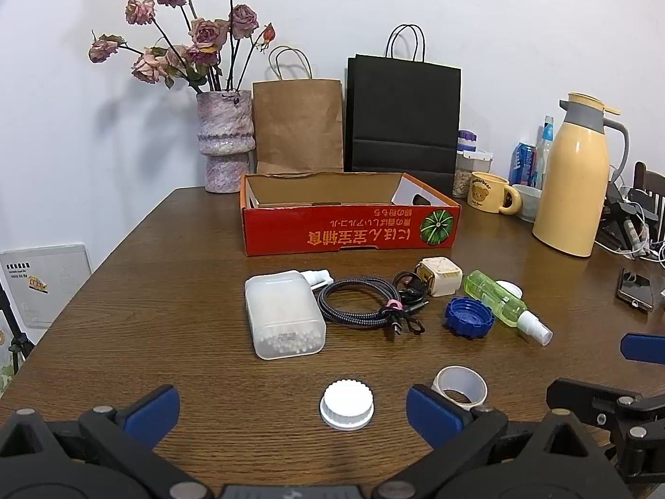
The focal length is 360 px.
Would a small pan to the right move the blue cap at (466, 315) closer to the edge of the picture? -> no
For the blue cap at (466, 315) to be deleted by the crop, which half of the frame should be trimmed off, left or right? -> right
